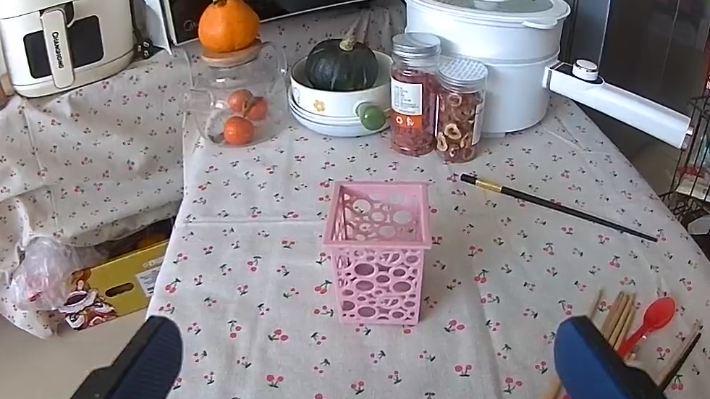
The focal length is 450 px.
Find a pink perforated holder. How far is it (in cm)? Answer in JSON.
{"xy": [379, 252], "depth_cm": 31.8}
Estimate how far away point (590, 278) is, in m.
0.399
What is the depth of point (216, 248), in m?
0.442
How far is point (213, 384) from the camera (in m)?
0.324
